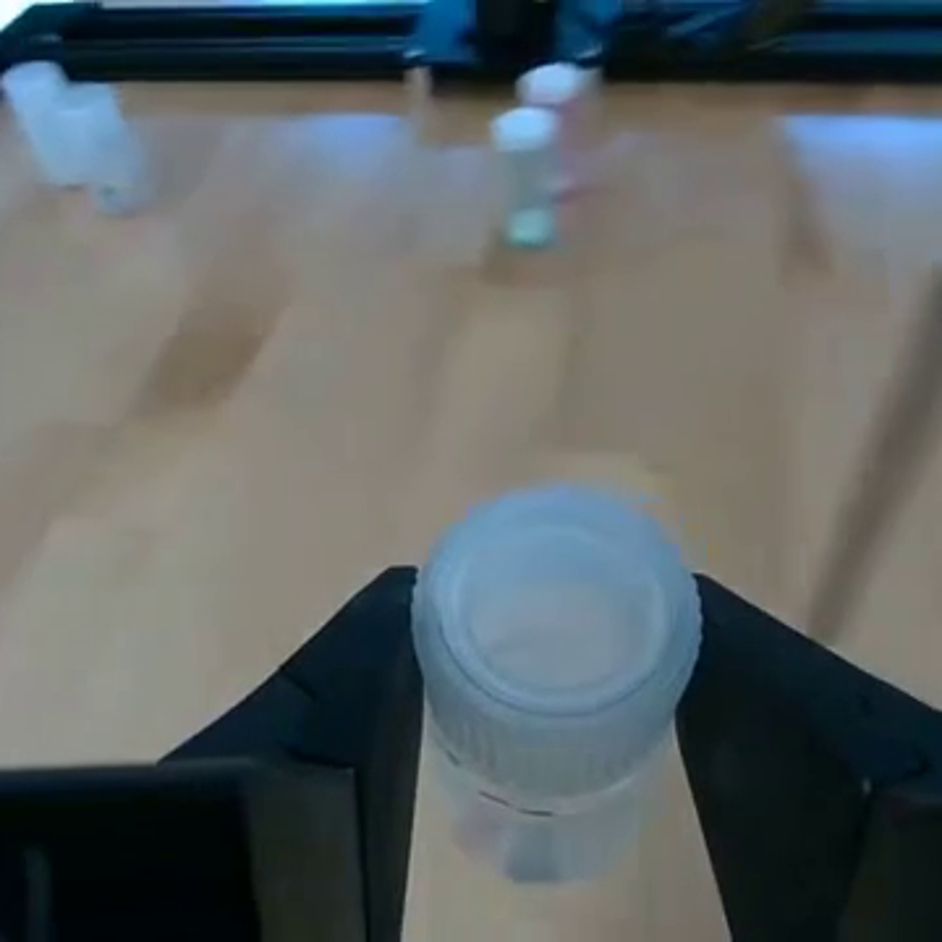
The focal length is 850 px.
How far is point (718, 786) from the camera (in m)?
0.085
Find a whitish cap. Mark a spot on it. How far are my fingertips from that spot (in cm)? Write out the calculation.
Where the fingertips would meet: pixel (557, 628), depth ~ 11.0 cm
Whitish cap: pixel (556, 642), depth ~ 9.0 cm
Forward = object depth - fingertip depth = 9.0 - 11.0 = -2.0 cm
Right of the fingertips ~ -0.2 cm
Down from the fingertips ~ -0.2 cm
Total distance = sqrt(forward**2 + right**2 + down**2) = sqrt((-2.0)**2 + (-0.2)**2 + (-0.2)**2) = 2.0 cm
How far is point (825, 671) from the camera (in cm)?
7.7
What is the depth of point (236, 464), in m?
0.349
